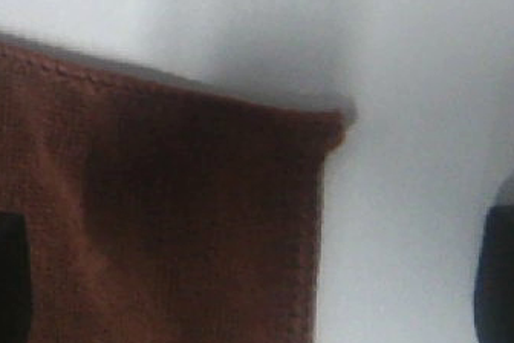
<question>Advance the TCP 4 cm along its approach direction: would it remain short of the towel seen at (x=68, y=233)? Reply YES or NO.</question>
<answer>NO</answer>
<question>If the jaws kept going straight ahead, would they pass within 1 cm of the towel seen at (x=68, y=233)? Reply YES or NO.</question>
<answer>NO</answer>
